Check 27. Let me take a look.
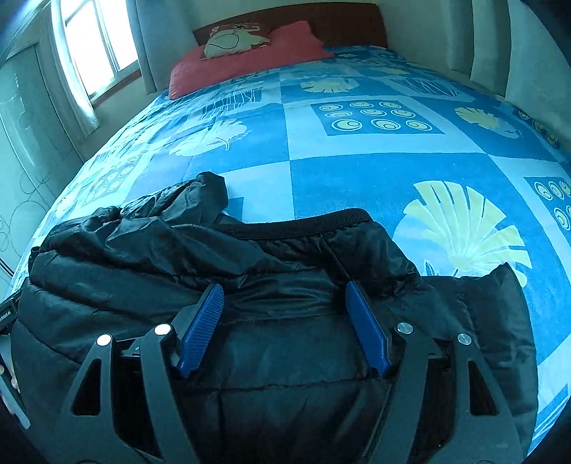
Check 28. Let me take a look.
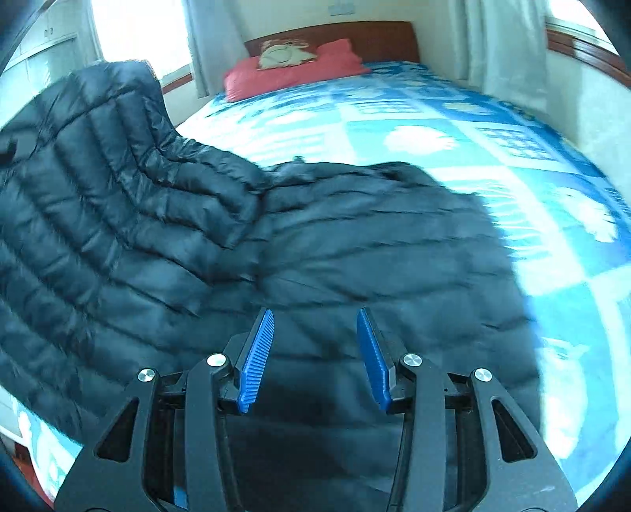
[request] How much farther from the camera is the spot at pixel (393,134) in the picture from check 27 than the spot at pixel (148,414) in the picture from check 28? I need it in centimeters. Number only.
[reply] 17.2
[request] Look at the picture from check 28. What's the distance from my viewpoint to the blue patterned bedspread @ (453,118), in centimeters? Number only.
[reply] 43.9
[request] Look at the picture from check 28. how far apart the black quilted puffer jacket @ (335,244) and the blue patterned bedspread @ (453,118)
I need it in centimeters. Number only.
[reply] 50.4
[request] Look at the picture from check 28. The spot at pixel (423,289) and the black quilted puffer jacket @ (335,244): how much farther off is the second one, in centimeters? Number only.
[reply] 4.0
